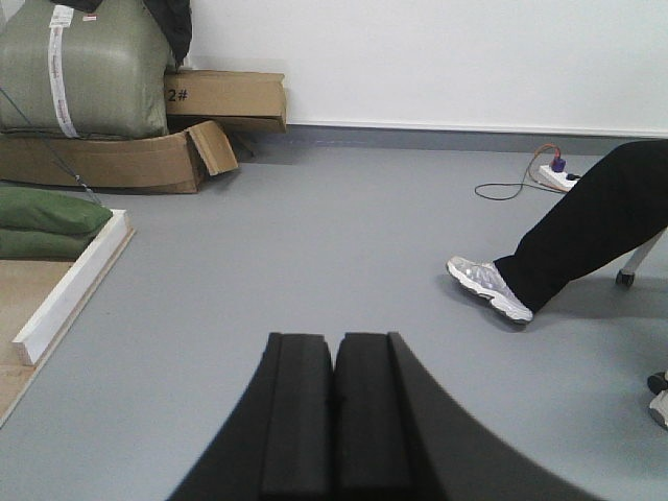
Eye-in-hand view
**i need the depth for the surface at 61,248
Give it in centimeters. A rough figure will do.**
163 cm

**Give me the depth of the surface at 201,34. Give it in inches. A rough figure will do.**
92 in

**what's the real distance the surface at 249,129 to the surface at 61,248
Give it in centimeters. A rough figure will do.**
98 cm

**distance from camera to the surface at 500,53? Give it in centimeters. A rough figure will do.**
230 cm

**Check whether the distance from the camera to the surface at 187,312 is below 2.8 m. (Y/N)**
Y

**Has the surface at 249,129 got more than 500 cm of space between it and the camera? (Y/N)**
N

